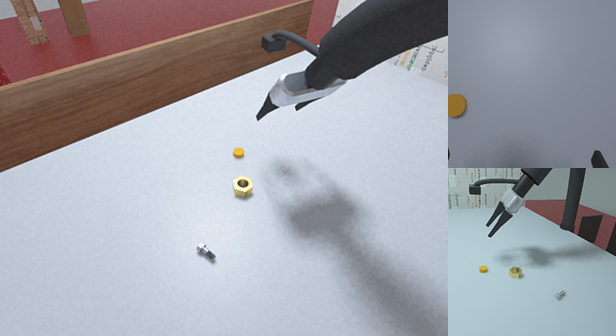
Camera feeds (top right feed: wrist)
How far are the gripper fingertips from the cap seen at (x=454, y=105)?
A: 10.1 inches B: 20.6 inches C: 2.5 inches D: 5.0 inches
D
